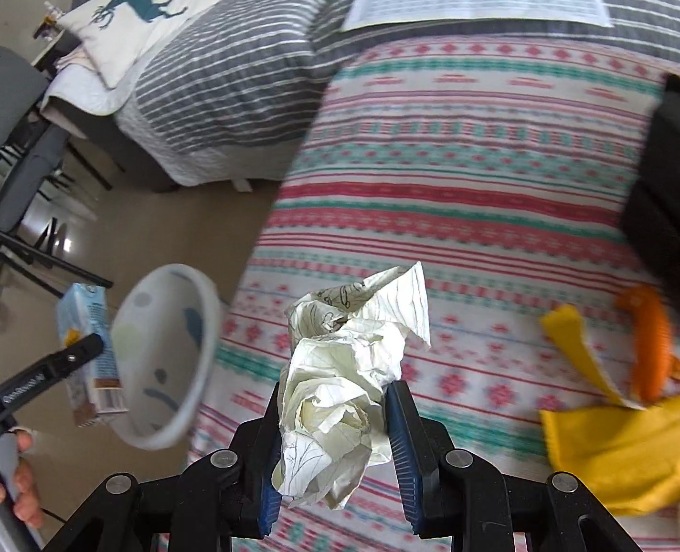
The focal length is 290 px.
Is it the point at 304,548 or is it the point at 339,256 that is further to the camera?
the point at 339,256

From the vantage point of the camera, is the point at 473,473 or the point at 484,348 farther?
the point at 484,348

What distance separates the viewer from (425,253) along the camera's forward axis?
0.201 meters

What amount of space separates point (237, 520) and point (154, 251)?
37.67 inches

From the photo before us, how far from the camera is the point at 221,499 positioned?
0.196 feet

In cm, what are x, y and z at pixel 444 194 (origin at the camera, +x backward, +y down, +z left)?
(-21.4, -5.7, -7.2)

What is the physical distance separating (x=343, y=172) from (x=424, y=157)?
0.218 ft

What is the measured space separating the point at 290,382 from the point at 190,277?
0.748 feet

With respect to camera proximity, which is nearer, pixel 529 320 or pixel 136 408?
pixel 529 320

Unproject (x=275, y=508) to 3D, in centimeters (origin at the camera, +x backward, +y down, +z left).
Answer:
(-7.0, 6.2, 1.7)

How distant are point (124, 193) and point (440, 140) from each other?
4.462 ft

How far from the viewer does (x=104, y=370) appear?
0.203 metres

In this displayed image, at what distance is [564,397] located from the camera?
13.5cm

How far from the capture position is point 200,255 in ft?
2.486

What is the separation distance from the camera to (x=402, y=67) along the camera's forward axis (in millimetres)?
288

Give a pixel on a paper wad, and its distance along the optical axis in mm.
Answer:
(345, 385), 100 mm

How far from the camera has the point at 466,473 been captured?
6.4 cm

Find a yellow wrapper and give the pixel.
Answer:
(627, 447)

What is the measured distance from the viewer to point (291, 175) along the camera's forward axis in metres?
0.284
